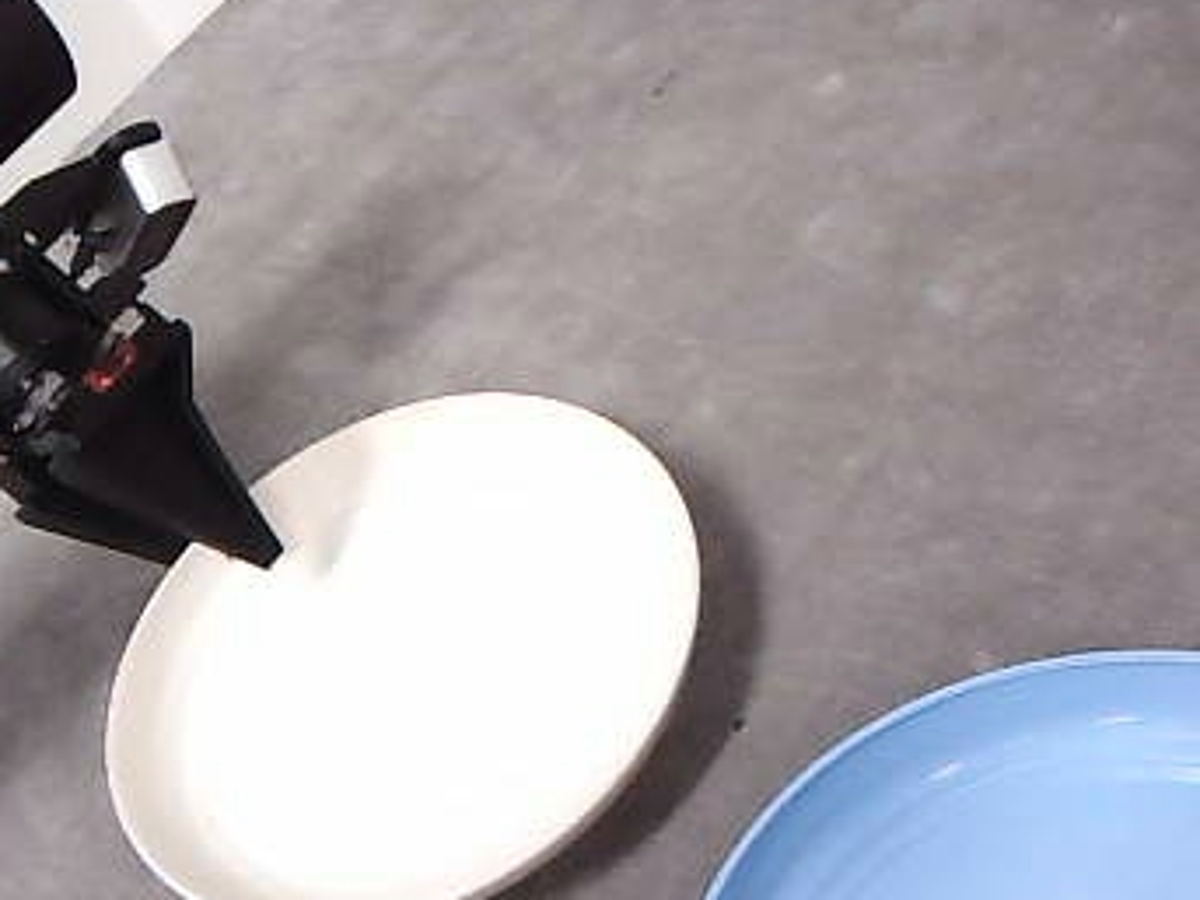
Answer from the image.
the white plate near (365,730) broader than 30 centimetres
no
What is the distance between the camera and the white plate near (365,730)?
I'd say 49 centimetres.
